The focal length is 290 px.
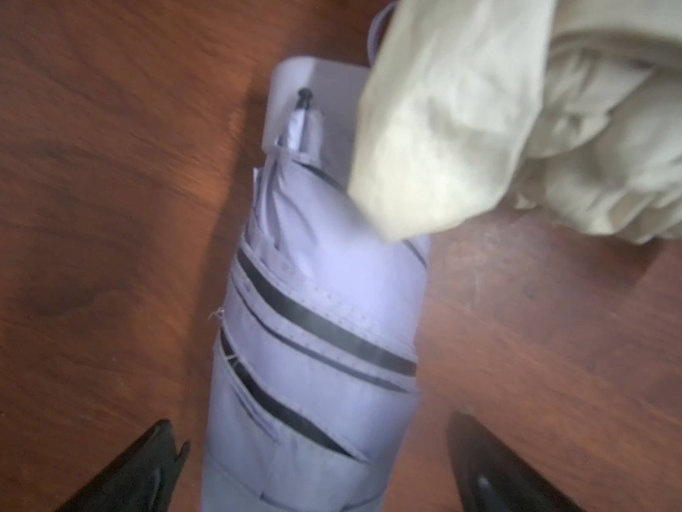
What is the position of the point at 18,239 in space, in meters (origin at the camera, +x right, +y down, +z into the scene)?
(-0.131, -0.007, 0.105)

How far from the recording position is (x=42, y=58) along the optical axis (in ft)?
0.31

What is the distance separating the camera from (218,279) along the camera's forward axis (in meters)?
0.11

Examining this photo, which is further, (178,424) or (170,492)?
(178,424)

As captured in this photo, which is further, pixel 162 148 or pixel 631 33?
pixel 162 148

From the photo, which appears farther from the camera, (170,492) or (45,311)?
(45,311)

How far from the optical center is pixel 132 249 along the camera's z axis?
0.354 feet

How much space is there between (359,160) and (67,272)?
0.425 ft

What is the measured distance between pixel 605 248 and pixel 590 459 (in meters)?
0.09

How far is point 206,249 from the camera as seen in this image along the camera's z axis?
0.11 metres

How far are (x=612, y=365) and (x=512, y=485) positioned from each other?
0.09m

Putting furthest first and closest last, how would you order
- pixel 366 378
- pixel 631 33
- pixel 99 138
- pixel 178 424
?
pixel 178 424, pixel 99 138, pixel 366 378, pixel 631 33

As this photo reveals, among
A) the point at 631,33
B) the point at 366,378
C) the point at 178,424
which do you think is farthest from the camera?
the point at 178,424

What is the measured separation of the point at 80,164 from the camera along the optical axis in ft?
0.33

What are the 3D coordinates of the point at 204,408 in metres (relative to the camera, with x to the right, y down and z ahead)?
(-0.062, 0.064, 0.123)

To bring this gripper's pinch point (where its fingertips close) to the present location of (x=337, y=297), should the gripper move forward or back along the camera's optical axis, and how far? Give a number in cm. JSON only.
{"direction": "back", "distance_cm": 2.0}

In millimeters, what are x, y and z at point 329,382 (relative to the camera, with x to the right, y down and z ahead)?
(-3, 31, 74)

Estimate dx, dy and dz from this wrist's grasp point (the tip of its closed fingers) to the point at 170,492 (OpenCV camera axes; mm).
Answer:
(-46, 16, -10)

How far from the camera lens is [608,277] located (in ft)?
0.39

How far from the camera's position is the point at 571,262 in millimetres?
118

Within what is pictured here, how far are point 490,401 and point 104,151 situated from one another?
0.18 m

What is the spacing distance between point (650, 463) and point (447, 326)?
11.3 centimetres

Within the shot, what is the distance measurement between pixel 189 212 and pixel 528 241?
0.13 meters

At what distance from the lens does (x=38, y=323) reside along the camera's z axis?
11.2 centimetres

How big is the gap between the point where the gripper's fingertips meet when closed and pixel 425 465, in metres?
0.07

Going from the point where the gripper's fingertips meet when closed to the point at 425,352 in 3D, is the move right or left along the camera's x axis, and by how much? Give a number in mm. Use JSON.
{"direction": "right", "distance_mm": 43}

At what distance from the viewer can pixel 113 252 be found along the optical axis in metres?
0.11
